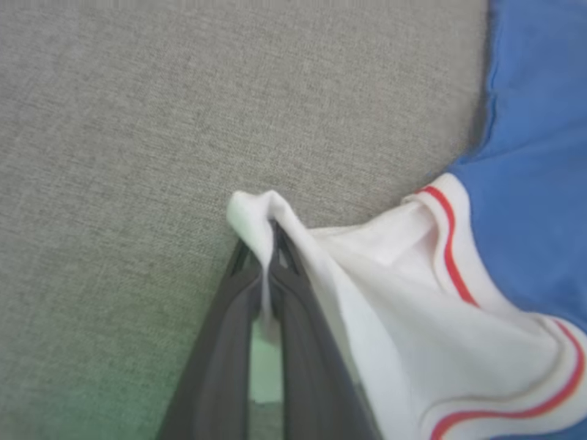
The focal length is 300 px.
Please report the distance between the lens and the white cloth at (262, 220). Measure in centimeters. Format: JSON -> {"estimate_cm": 9.0}
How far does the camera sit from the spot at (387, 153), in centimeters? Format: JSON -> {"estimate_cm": 13.4}
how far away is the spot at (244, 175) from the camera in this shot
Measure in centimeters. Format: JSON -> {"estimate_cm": 11.3}
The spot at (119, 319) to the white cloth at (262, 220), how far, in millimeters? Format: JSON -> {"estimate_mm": 55}
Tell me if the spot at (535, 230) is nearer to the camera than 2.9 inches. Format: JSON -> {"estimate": false}
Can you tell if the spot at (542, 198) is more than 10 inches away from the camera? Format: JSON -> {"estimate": false}
